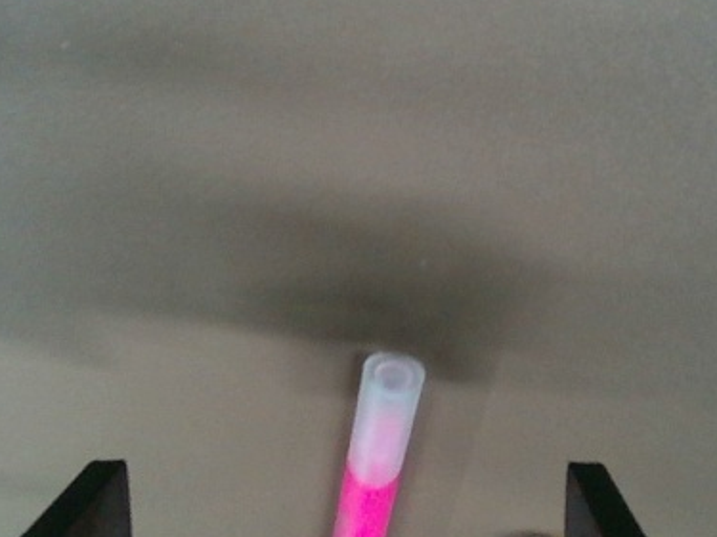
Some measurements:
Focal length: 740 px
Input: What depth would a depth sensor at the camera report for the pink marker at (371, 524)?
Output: 21.4 cm.
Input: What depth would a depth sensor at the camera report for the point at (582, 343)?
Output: 17.8 cm.
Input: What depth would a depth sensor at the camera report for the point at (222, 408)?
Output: 20.6 cm.
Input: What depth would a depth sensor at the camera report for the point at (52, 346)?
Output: 20.0 cm.
